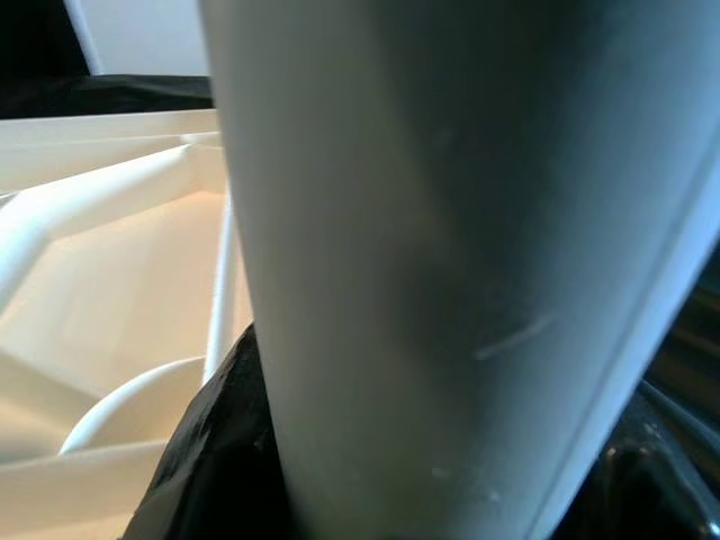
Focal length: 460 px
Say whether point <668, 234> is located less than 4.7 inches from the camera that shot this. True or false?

True

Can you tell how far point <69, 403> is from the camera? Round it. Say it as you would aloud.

Six inches

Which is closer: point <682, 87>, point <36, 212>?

Point <682, 87>

